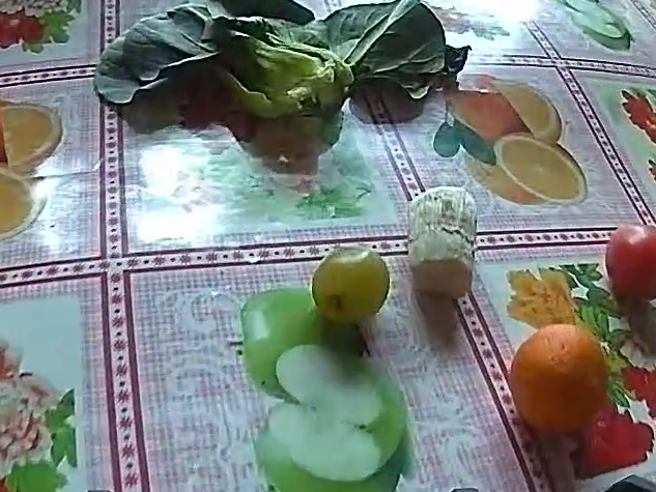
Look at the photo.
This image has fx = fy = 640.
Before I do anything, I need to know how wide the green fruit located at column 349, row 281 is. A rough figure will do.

25mm.

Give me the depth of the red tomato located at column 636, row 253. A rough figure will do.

227mm.

